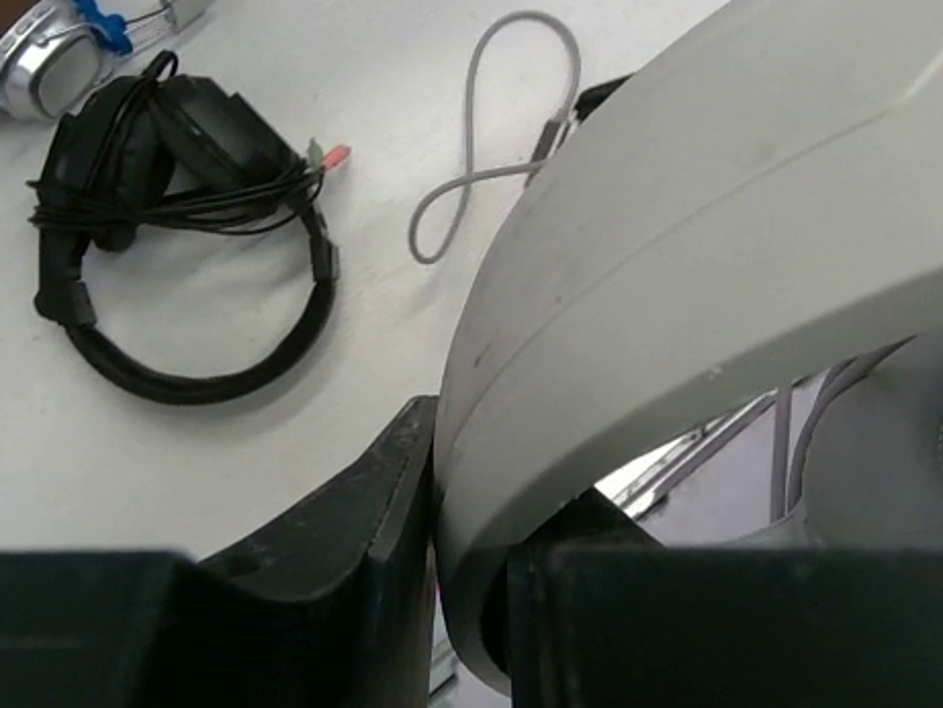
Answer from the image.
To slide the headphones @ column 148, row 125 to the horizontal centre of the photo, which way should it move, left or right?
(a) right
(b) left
a
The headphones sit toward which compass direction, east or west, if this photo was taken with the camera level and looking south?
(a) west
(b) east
b
